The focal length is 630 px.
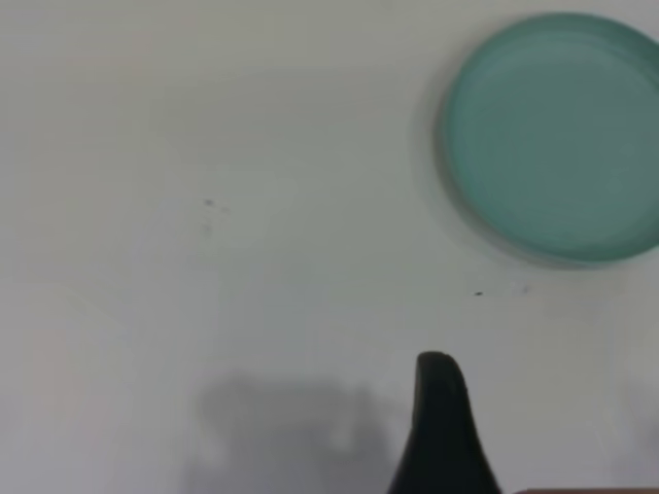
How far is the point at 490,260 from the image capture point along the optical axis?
1.549 feet

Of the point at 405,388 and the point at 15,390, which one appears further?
the point at 15,390

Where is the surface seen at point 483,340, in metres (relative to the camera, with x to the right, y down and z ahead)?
(0.107, 0.062, 0.459)

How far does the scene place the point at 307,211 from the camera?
0.479m

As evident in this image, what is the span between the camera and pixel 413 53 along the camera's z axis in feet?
1.672

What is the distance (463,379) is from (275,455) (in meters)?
0.142

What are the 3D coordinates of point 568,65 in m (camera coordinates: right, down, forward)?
(0.184, -0.151, 0.506)

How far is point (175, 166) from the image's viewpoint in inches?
19.13

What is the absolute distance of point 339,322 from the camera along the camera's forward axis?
46.1 centimetres

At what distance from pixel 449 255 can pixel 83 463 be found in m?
0.297

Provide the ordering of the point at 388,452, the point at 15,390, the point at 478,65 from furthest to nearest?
the point at 478,65 → the point at 15,390 → the point at 388,452

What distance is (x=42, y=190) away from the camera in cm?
48.0

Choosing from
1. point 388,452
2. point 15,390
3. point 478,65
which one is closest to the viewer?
point 388,452

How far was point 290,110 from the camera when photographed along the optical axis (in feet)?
1.632

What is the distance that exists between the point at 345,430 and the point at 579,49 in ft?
1.147

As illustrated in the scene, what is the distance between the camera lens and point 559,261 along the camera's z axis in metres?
0.473

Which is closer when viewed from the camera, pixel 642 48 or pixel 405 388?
pixel 405 388

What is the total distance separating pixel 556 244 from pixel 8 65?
44.7 cm

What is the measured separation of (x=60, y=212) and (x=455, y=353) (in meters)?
0.311

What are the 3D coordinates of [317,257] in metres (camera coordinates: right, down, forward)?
(-0.014, 0.002, 0.471)

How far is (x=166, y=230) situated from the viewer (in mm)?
475

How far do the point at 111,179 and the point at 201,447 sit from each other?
21.0 centimetres

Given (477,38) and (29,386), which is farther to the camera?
(477,38)
